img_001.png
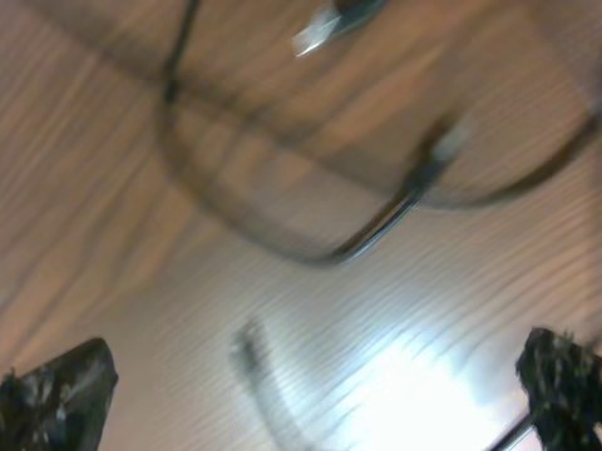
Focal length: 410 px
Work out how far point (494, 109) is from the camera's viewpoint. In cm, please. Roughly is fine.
Approximately 21cm
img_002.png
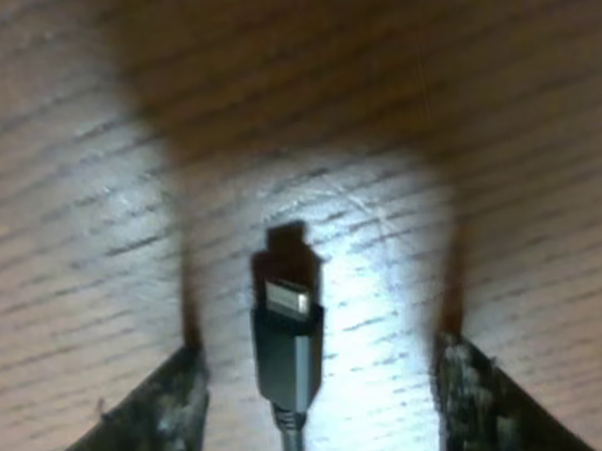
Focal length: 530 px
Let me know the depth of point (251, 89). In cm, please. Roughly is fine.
Approximately 7cm
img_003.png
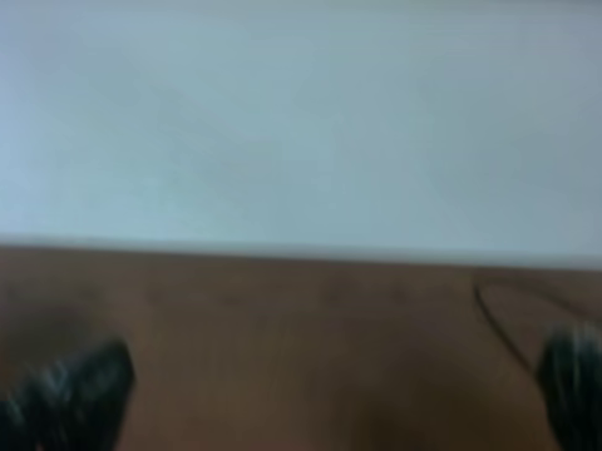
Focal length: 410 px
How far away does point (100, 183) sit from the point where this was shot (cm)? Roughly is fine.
Approximately 61cm
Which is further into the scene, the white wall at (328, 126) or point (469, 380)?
The white wall at (328, 126)
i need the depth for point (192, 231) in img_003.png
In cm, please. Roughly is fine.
Approximately 64cm
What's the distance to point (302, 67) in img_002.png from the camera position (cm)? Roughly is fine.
Approximately 7cm
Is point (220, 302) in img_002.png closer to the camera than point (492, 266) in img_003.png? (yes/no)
Yes
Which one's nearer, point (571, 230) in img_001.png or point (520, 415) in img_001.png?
Point (571, 230) in img_001.png
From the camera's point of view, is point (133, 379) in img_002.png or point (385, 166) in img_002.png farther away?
Point (133, 379) in img_002.png
